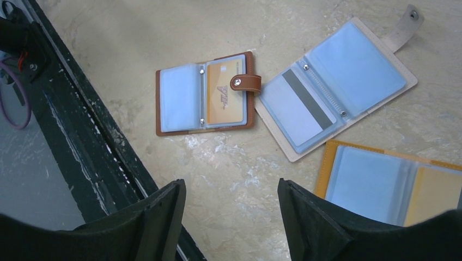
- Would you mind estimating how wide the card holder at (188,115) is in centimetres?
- 10.3 cm
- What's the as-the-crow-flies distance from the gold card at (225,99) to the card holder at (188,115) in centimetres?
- 5.8 cm
